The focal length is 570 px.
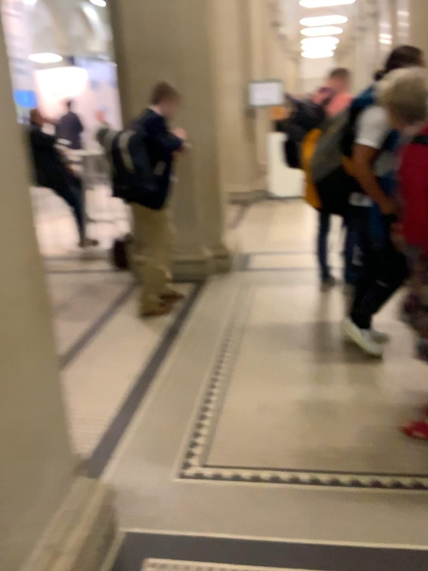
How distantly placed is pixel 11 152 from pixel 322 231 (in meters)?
3.30

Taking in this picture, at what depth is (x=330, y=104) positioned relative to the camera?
4070 mm

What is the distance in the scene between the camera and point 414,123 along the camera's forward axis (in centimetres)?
223

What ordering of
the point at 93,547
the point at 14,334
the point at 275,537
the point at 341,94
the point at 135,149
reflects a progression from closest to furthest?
the point at 14,334 < the point at 93,547 < the point at 275,537 < the point at 135,149 < the point at 341,94

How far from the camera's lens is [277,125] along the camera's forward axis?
13.9 ft

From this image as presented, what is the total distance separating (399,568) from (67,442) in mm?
1190

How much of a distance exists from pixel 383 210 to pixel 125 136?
2055 mm

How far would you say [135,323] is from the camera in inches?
167

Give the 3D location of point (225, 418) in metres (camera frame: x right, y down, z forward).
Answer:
(0.06, 0.66, 2.86)

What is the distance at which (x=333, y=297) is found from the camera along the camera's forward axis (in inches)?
175

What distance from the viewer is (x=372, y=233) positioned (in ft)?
11.0

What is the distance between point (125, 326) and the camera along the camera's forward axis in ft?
13.7

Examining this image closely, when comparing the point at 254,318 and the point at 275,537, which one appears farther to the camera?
the point at 254,318

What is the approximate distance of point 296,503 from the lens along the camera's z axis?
2.24m

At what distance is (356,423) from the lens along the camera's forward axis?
274cm

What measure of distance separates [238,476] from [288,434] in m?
0.39

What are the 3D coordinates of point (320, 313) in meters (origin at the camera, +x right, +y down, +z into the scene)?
(0.77, 0.20, 4.16)

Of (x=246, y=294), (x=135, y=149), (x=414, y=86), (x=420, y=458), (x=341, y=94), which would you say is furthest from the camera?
(x=246, y=294)

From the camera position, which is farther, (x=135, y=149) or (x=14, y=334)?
(x=135, y=149)

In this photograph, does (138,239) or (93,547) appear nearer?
(93,547)

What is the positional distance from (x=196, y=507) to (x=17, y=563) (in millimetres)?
801

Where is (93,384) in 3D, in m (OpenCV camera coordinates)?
(-0.70, 0.57, 3.30)

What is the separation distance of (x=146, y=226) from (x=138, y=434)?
1812 millimetres
